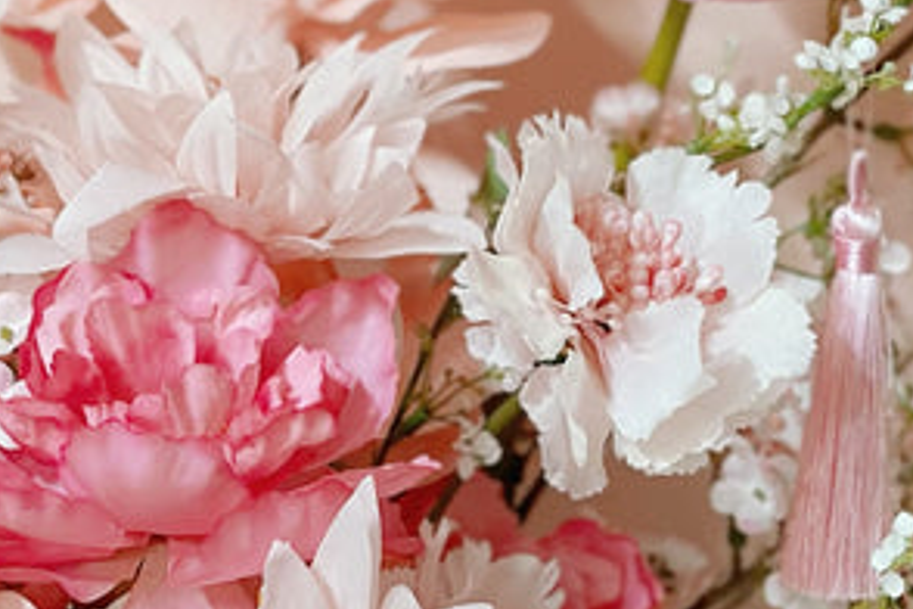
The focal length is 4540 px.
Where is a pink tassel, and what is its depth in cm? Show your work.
Position in the image: (846, 417)
Edge pixels: (830, 595), (864, 156)
Apparent size = √((864 - 830)² + (595 - 156)²) = 440 px
Real size ≈ 8.3 cm
Depth = focal length · real size / apparent size = 4540 · 8.3 / 440 = 85.6 cm
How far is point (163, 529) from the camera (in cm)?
82.3
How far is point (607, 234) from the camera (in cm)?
83.5
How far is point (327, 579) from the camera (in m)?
0.81
